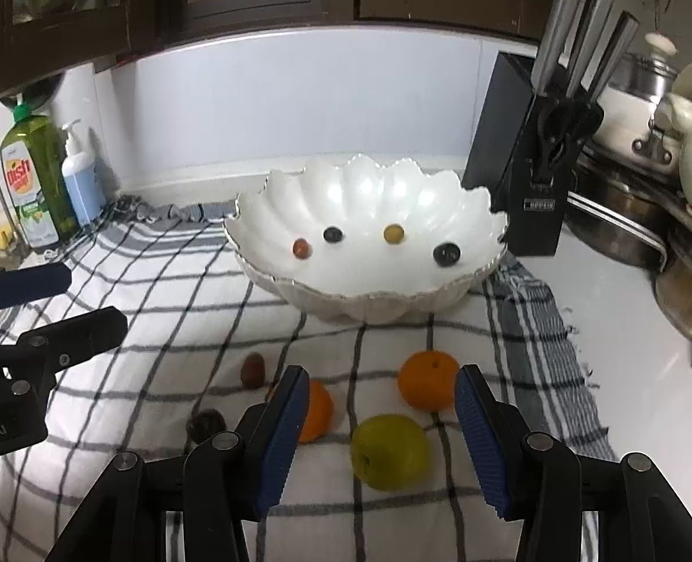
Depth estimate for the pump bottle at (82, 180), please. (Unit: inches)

16.8 in.

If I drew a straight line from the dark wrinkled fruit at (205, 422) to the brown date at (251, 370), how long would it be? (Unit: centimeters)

6.0 cm.

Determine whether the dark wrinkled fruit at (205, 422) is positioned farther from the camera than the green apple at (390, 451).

Yes.

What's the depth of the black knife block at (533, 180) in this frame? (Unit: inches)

13.3 in.

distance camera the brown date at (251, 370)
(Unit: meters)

0.265 m.

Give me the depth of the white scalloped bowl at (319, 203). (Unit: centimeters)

44.8 cm.

